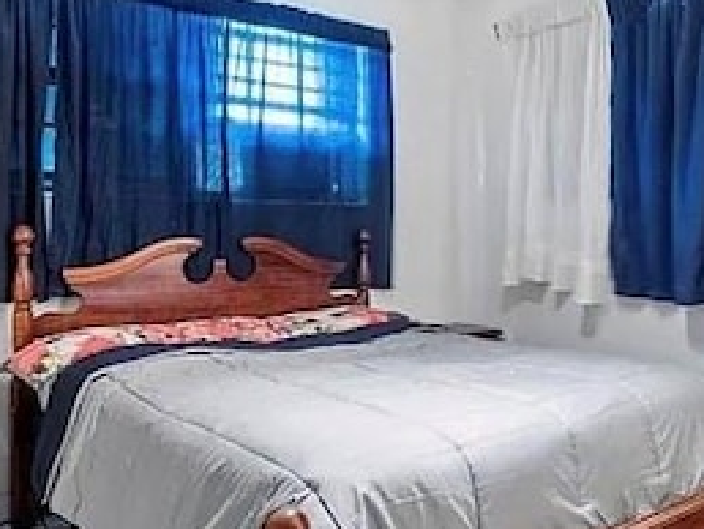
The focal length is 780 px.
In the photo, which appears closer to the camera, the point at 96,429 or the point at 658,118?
the point at 96,429

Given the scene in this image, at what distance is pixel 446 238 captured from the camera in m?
4.63

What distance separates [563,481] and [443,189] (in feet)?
9.63

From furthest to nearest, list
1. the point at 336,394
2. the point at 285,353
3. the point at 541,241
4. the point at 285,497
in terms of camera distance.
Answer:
the point at 541,241 > the point at 285,353 > the point at 336,394 > the point at 285,497

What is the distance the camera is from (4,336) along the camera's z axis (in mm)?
3382

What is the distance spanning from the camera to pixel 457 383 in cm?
232

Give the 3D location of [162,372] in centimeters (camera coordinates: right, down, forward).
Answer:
(-59, 34, 263)

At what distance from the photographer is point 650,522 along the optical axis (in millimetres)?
1968

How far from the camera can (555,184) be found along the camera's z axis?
12.5 ft

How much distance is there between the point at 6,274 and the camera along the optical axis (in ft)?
10.8

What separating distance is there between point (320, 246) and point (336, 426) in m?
2.28

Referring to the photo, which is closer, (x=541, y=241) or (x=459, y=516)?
(x=459, y=516)

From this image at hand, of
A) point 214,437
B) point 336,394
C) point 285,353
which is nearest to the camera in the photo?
point 214,437

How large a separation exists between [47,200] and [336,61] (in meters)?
1.59

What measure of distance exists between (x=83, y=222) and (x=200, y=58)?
36.0 inches

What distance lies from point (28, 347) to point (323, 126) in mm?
1736

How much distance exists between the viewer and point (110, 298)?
11.3ft

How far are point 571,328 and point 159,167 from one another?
2.11m

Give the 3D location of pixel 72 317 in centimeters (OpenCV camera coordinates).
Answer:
(-111, 21, 336)

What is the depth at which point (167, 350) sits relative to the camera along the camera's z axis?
9.81 ft

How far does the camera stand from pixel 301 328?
350 cm

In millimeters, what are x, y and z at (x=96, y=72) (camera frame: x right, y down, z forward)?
(-1056, -819, 3425)

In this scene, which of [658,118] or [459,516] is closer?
[459,516]
